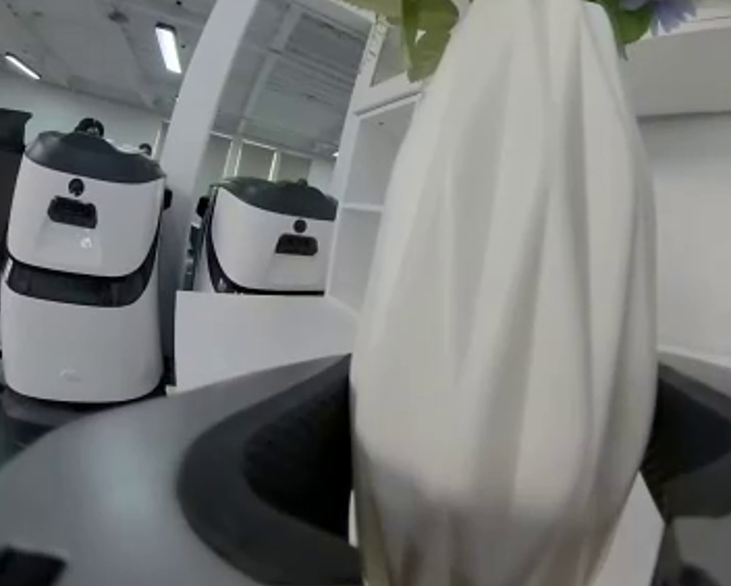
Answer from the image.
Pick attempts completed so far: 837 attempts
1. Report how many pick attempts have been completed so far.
So far, 837 pick attempts have been completed.
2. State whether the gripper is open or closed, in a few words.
Open, around the vase.
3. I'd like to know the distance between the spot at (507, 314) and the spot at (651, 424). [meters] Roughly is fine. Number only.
0.06
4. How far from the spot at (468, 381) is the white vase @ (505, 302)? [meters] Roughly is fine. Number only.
0.02
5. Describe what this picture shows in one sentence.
A white, twisted-ridge vase with leaves and a purple flower at its top stands close to the camera between dark gripper parts, with two white and dark grey machines and white shelving in the background of a room.
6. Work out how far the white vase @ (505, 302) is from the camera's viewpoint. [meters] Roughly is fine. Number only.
0.07
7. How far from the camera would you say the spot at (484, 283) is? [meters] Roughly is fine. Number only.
0.07
